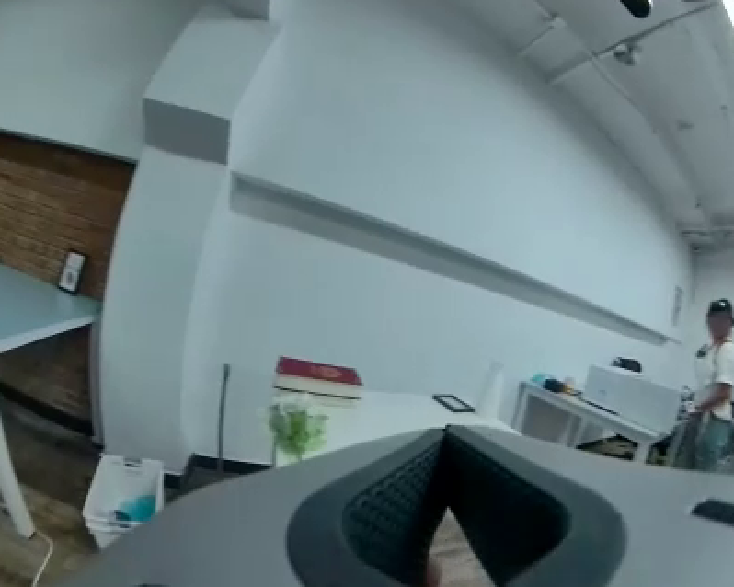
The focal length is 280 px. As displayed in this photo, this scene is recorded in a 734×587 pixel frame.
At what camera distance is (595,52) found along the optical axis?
1.09 meters

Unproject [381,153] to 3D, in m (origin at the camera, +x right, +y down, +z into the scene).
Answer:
(0.049, -0.688, 1.294)

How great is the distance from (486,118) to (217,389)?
6.960 ft

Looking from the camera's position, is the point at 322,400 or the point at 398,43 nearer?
the point at 322,400

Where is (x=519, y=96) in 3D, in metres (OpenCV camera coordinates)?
(0.979, -1.396, 1.478)

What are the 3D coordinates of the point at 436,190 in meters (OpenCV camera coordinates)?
(0.351, -0.549, 1.380)

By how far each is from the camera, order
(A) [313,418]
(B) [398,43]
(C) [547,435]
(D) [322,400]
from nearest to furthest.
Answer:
(A) [313,418]
(D) [322,400]
(B) [398,43]
(C) [547,435]

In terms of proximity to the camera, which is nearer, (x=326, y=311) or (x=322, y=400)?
(x=322, y=400)

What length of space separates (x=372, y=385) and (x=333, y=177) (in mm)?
1086

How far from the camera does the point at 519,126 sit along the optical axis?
4.901ft

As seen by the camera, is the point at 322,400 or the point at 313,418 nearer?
the point at 313,418

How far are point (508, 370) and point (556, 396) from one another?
378 mm

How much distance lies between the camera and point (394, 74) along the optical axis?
4.168 ft

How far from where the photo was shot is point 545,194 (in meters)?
1.58

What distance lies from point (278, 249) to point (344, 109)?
746 mm

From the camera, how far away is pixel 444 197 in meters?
1.39

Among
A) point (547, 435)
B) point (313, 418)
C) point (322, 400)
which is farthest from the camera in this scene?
point (547, 435)

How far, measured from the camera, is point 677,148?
1450mm

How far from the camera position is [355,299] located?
1.46 meters

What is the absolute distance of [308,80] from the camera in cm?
117.5

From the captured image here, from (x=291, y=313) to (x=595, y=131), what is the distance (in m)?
2.82

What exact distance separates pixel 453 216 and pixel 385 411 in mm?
1044

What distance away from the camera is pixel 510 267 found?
1527 mm
